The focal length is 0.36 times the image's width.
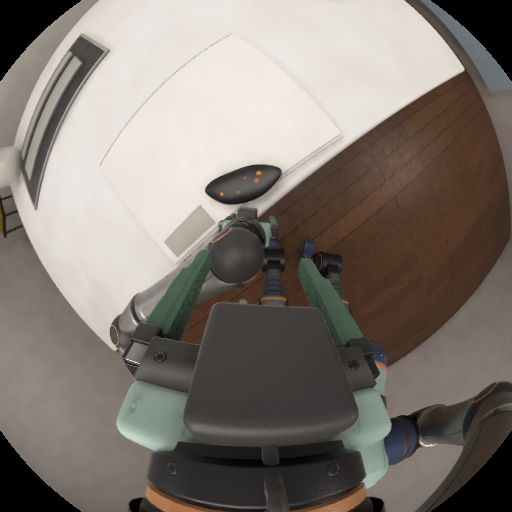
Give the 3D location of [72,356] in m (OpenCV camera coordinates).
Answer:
(-2.620, 1.435, 1.442)

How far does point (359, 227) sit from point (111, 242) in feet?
4.772

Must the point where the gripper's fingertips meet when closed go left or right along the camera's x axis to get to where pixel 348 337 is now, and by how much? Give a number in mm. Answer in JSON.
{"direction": "right", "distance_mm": 46}

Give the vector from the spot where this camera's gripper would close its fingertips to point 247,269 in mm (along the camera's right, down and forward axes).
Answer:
(-9, 9, 32)

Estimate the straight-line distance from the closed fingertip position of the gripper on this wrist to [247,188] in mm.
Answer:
300

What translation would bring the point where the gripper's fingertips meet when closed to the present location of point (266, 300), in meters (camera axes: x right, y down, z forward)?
(0.039, 0.157, 0.498)

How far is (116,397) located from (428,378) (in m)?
4.280

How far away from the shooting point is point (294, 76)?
32.8 cm

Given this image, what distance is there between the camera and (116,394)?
165.0cm

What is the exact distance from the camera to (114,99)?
34.6 cm

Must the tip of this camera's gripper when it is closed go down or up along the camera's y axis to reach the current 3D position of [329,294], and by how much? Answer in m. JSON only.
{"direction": "down", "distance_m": 0.019}

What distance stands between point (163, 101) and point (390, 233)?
158.2 cm

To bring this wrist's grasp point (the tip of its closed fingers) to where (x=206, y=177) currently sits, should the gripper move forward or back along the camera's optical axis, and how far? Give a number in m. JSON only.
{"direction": "forward", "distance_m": 0.279}

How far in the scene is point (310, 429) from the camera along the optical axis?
0.020 m

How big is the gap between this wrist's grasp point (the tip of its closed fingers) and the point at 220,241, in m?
0.054

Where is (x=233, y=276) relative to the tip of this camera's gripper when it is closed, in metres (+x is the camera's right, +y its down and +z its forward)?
(-0.024, 0.017, 0.034)

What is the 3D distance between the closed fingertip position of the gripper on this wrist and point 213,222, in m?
0.356

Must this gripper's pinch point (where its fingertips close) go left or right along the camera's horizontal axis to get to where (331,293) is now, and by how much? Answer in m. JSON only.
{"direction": "right", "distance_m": 0.050}

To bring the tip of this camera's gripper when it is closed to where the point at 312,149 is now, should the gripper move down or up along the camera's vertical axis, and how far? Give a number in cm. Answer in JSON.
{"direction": "up", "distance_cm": 27.3}

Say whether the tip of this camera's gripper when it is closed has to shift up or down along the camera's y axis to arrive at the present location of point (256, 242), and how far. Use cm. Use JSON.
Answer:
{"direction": "up", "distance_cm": 2.1}
